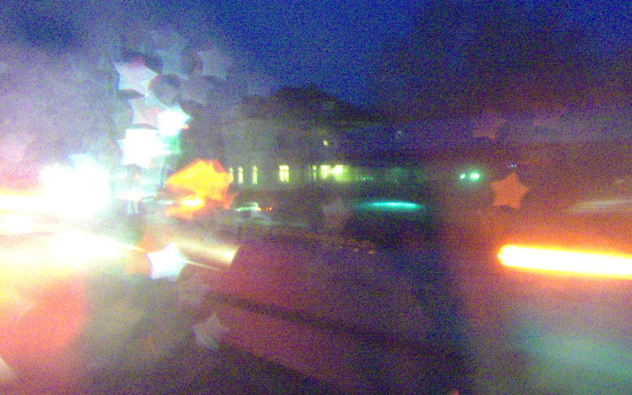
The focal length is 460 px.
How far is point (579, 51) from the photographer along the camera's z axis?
1.79 m

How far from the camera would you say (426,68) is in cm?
243

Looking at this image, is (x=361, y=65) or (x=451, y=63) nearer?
(x=451, y=63)

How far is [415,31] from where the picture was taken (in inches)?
78.1

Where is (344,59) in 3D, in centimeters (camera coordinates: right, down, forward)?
(15, -71, 239)

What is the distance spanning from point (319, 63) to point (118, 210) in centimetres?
1241

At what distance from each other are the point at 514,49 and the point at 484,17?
194 millimetres

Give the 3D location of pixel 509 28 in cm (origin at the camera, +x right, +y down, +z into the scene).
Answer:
(91, -77, 205)

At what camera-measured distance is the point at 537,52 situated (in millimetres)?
1959

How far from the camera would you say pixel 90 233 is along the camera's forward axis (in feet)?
32.6

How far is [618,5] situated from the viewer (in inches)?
67.1

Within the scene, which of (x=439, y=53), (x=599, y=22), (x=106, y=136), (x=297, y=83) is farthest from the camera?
(x=106, y=136)

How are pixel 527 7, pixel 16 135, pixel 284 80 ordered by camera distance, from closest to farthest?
pixel 527 7 < pixel 284 80 < pixel 16 135

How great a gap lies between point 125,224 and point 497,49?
15402 millimetres

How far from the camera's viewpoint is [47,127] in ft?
31.5

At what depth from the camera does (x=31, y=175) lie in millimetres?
9565

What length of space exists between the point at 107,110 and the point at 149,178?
45.8 m

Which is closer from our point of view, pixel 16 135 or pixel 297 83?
pixel 297 83

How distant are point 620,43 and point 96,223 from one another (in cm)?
1018

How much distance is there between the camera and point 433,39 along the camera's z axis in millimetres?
2236

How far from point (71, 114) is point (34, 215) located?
2.03 m

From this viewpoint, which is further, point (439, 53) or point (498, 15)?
point (439, 53)

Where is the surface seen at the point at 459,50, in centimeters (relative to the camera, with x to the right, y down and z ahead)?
(74, -73, 228)
